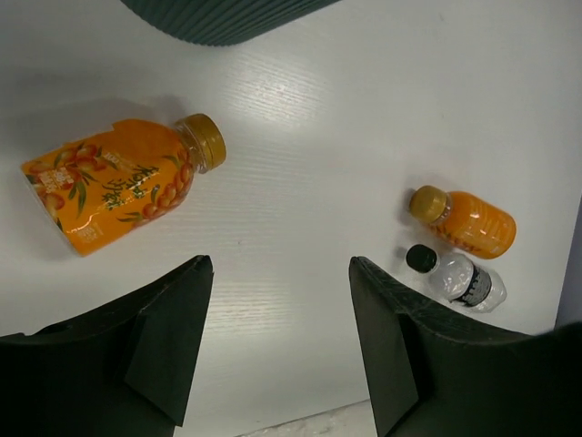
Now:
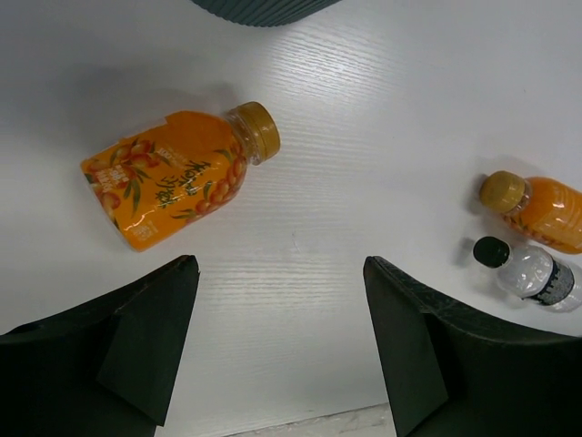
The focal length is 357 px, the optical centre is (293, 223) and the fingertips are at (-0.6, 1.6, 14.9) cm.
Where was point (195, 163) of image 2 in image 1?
[142, 167]
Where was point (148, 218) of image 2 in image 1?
[94, 220]
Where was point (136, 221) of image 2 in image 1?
[82, 223]
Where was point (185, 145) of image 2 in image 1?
[133, 150]
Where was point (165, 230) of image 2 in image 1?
[110, 233]
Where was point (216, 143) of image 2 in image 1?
[164, 149]
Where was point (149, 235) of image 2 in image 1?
[94, 238]
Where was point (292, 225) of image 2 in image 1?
[238, 234]
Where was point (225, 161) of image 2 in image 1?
[173, 166]
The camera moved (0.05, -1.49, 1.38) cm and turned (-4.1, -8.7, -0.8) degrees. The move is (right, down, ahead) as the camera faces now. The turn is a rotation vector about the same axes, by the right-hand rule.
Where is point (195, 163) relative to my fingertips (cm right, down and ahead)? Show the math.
In image 1: (142, 167)
Lens distortion: small
Corrected for the turn = (142, 167) rotated by (4.1, 8.7, 0.8) degrees = (202, 142)
Disparity in y = 142 - 163 = -21 px
Pixels from centre = 142 - 223 = -81 px
Depth = (focal length * move down - pixels from centre * move ahead) / disparity = (357 * (-1.49) - (-81) * 1.38) / (-21) = (-531.93 - (-111.78)) / (-21) = -420.15 / (-21) = 20.0 cm
Right of the camera = (x - centre x) * depth / focal length = (195 - 293) * 20.0 / 357 = -5.5 cm
Down from the camera = (y - centre y) * depth / focal length = (163 - 223) * 20.0 / 357 = -3.4 cm
From the fingertips = (right, down, depth) - fingertips = (-5.5, -3.4, 20.0) - (-0.6, 1.6, 14.9) = (-4.9, -5.0, 5.1) cm
Would the fingertips close on that exact spot? no
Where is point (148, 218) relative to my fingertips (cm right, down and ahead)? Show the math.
In image 1: (94, 220)
Lens distortion: small
Corrected for the turn = (94, 220) rotated by (4.1, 8.7, 0.8) degrees = (160, 193)
Disparity in y = 193 - 218 = -25 px
Pixels from centre = 193 - 223 = -30 px
Depth = (focal length * move down - pixels from centre * move ahead) / disparity = (357 * (-1.49) - (-30) * 1.38) / (-25) = (-531.93 - (-41.4)) / (-25) = -490.53 / (-25) = 19.6 cm
Right of the camera = (x - centre x) * depth / focal length = (148 - 293) * 19.6 / 357 = -8.0 cm
Down from the camera = (y - centre y) * depth / focal length = (218 - 223) * 19.6 / 357 = -0.3 cm
From the fingertips = (right, down, depth) - fingertips = (-8.0, -0.3, 19.6) - (-0.6, 1.6, 14.9) = (-7.4, -1.9, 4.7) cm
Would the fingertips close on that exact spot? no
